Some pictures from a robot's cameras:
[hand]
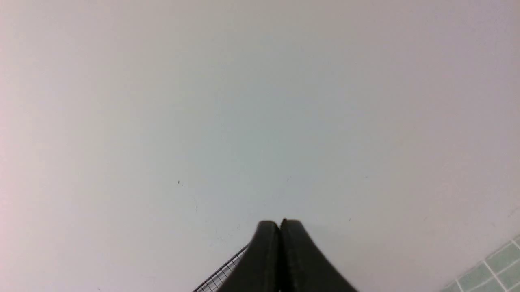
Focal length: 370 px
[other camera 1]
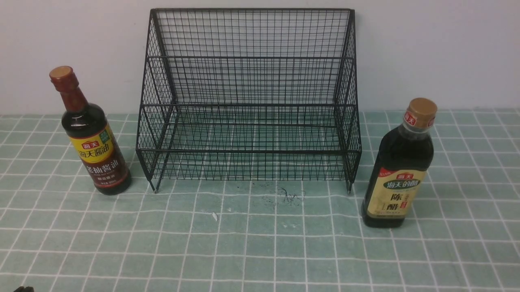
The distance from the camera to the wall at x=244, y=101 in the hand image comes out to 577 mm.
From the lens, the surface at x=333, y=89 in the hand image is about 548 mm away.
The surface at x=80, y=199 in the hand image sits 658 mm from the camera.
